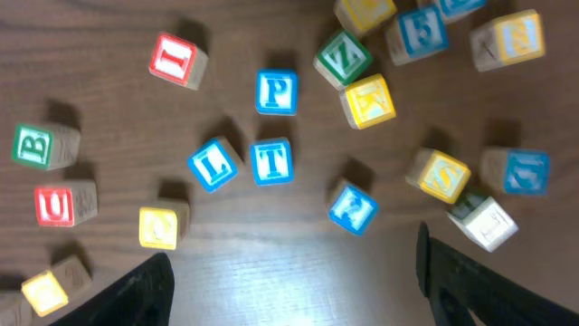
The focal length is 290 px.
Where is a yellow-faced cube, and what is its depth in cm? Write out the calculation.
Location: (439, 173)
Endpoints: (429, 193), (448, 156)
Apparent size = sqrt((448 - 429)**2 + (193 - 156)**2) = 42 px
True size ~ 3.1 cm
Distance from the camera = focal length * true size / apparent size = 290 * 3.1 / 42 = 21.4 cm
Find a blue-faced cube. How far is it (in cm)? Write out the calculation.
Location: (272, 161)
Endpoints: (269, 139), (275, 184)
Apparent size = sqrt((275 - 269)**2 + (184 - 139)**2) = 45 px
True size ~ 3.5 cm
Distance from the camera = focal length * true size / apparent size = 290 * 3.5 / 45 = 22.6 cm
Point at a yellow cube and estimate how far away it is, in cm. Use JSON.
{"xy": [42, 291], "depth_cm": 24.2}
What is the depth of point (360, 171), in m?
0.255
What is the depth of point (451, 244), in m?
0.263
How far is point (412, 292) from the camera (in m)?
0.270
